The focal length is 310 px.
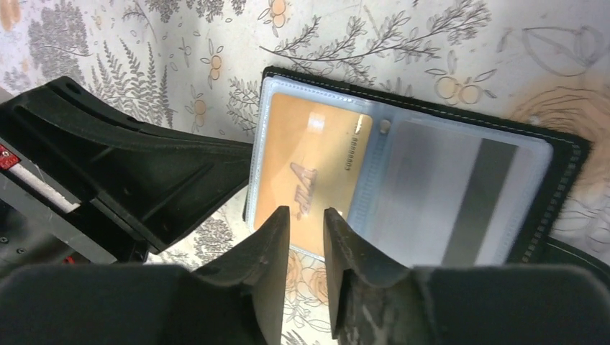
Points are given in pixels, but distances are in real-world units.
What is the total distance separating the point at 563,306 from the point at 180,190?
17.5 cm

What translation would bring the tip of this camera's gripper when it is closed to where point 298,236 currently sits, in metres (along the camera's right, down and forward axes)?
(-0.005, 0.017, 0.032)

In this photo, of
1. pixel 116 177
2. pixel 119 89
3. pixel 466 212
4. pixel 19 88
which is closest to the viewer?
pixel 466 212

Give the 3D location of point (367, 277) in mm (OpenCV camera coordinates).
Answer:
(13, 22, 66)

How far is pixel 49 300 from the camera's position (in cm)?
3.1

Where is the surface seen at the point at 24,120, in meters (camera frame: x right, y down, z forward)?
(-0.123, -0.024, 0.133)

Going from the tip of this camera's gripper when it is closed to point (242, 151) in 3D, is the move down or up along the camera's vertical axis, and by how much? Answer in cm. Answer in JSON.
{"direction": "up", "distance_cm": 3.3}

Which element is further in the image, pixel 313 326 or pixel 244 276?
pixel 313 326

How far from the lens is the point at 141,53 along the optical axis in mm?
258

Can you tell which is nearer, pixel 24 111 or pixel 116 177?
pixel 24 111

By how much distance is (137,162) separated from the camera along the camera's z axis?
0.541 ft

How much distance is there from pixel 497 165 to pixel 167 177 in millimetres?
162

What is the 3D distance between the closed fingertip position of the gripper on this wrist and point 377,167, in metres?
0.04

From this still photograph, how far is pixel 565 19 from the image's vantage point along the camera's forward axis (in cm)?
11.3

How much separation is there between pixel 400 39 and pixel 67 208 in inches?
6.88

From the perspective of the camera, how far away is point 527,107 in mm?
123

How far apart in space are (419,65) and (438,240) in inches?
3.19

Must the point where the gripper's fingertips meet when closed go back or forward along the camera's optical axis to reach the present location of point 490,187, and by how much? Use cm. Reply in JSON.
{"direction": "back", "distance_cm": 2.4}

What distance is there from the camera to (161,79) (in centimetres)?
24.9

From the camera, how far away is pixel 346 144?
0.16 m

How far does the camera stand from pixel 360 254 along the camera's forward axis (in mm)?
88

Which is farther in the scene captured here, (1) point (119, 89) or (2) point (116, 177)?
(1) point (119, 89)

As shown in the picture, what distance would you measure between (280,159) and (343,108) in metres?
0.05

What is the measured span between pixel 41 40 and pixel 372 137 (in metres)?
0.43

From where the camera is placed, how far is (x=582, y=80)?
11.3 centimetres

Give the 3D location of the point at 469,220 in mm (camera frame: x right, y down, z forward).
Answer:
(69, 19, 132)

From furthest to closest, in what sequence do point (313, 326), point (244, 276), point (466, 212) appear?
1. point (313, 326)
2. point (466, 212)
3. point (244, 276)
